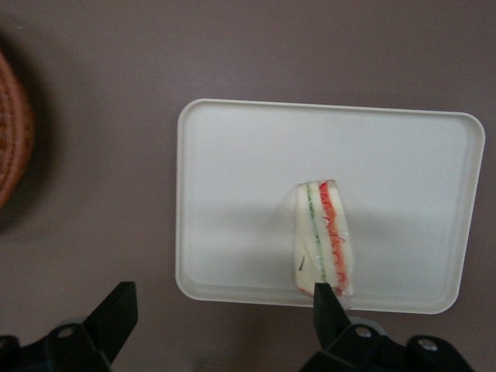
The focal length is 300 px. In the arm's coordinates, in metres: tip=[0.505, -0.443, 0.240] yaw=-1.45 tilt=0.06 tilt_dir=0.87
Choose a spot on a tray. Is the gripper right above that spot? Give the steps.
Tray: at (233, 194)
Spot straight below the gripper: (246, 207)
Offset right in the picture ≈ -0.017 m
Offset up in the picture ≈ 0.018 m
Picture right, in the arm's axes = (cos(yaw), sin(yaw)) = (cos(-1.45), sin(-1.45)) = (0.121, -0.993)
Picture up, in the arm's axes = (-sin(yaw), cos(yaw)) = (0.993, 0.121)
Move = offset right × picture right + offset up × picture up = -0.017 × (0.121, -0.993) + 0.018 × (0.993, 0.121) = (0.016, 0.019) m
Goal = tip + move = (0.505, -0.443) + (0.016, 0.019) = (0.521, -0.424) m
Length of the move = √(0.016² + 0.019²) = 0.025 m
Lined up (within 0.02 m)? 0.025 ≥ 0.02, so no
